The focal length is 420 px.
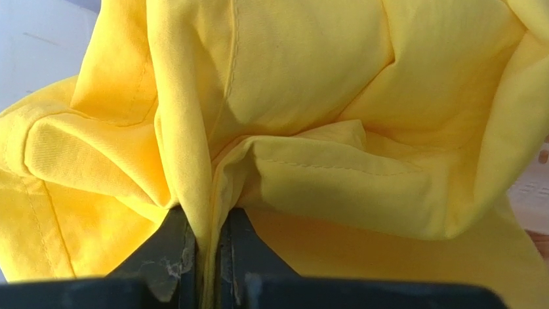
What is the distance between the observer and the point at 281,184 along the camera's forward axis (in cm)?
12.8

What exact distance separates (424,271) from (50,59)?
17.88 inches

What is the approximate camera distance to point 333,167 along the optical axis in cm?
13.0

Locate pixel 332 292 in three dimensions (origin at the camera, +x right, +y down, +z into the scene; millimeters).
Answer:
(5, 11, 35)

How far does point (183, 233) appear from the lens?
0.339ft

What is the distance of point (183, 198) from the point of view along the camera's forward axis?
0.105 m

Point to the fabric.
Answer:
[274, 73]

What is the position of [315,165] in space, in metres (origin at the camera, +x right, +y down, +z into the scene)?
(0.012, 0.003, 0.128)

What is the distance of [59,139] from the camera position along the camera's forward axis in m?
0.123

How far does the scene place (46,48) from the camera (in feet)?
1.494

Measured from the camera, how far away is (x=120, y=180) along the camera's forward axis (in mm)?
125

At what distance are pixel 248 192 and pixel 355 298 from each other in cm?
9.6

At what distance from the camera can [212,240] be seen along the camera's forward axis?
104 mm
